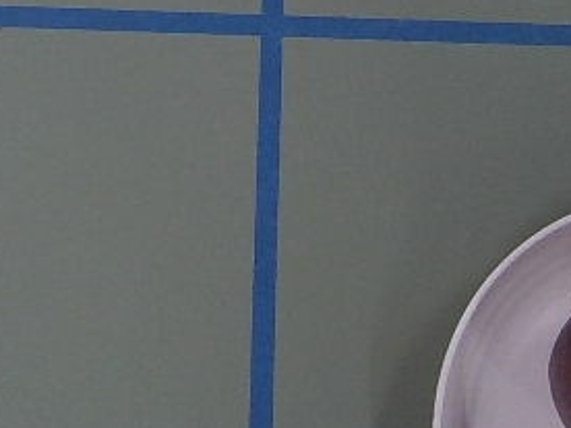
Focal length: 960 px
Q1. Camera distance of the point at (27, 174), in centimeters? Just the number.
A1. 42.3

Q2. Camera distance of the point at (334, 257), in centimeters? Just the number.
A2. 42.8

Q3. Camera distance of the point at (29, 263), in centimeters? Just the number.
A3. 42.0

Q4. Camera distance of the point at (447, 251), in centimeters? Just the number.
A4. 43.0

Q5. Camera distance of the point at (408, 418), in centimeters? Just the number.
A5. 42.5

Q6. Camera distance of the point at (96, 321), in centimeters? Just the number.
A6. 42.1

